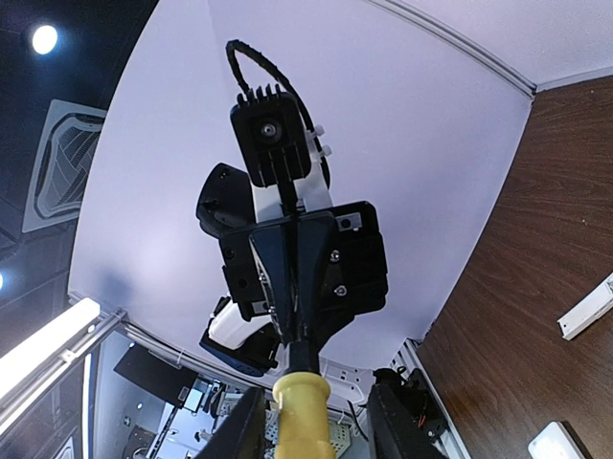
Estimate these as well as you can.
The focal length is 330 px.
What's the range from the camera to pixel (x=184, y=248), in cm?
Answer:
72.9cm
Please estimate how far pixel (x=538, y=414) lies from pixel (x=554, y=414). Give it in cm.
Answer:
2.7cm
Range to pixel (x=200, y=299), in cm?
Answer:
75.3cm
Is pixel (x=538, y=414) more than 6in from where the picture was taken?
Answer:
yes
